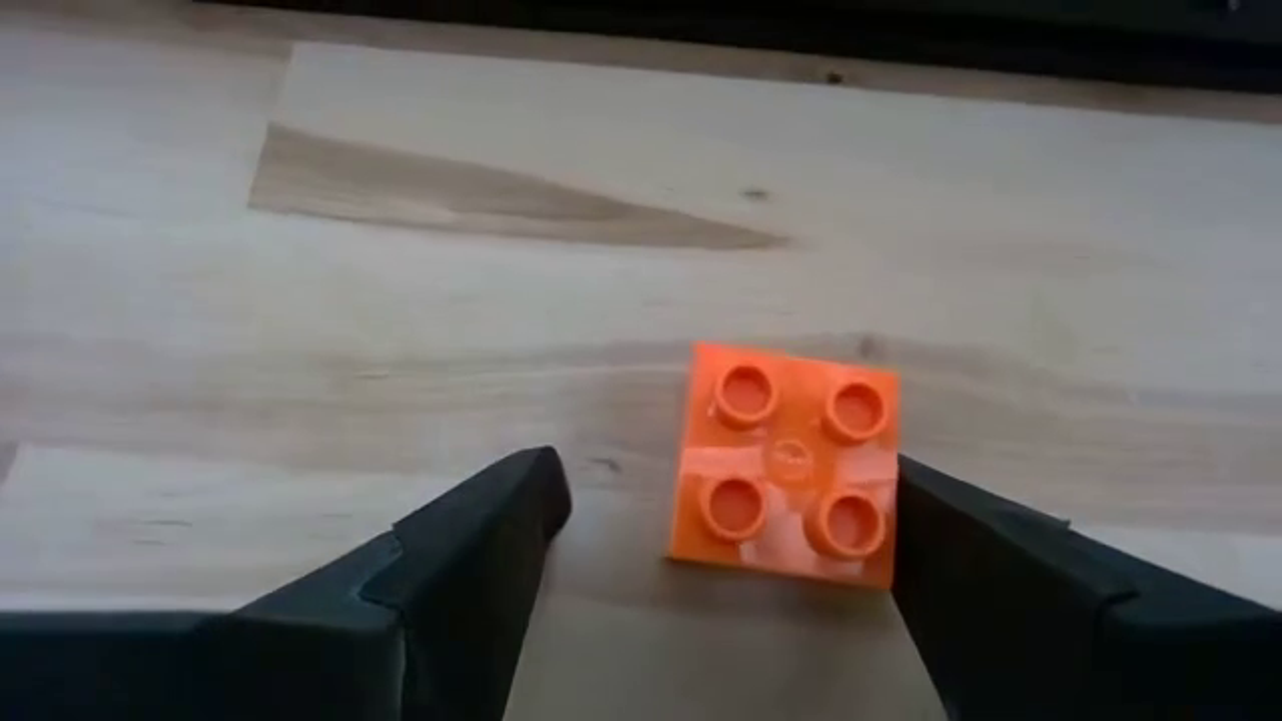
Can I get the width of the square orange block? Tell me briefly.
Around 3.1 cm, I'd say.
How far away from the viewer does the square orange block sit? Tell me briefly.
9.5 cm from the camera.
